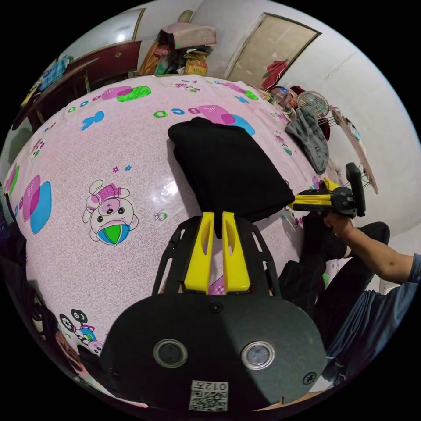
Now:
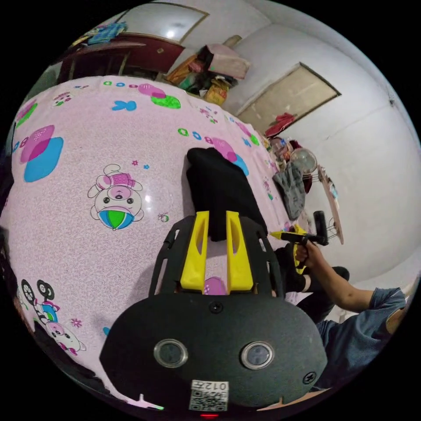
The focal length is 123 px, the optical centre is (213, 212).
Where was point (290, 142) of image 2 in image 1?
[292, 88]
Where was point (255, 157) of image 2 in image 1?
[258, 112]
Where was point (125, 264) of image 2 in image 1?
[135, 276]
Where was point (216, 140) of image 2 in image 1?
[204, 108]
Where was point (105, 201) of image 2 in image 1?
[99, 220]
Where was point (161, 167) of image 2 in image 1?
[144, 161]
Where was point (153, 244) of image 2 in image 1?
[157, 248]
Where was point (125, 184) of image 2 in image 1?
[112, 196]
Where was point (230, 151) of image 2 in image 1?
[225, 113]
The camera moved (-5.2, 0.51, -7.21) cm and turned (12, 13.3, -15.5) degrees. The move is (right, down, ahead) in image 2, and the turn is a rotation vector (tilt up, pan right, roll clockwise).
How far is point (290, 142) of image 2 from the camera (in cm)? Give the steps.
Same point in image 1: (292, 88)
Lens distortion: too large to triangulate
Depth by eye ≈ 142.4 cm
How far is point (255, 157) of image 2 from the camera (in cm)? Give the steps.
Same point in image 1: (258, 112)
Lens distortion: too large to triangulate
Depth by eye ≈ 83.2 cm
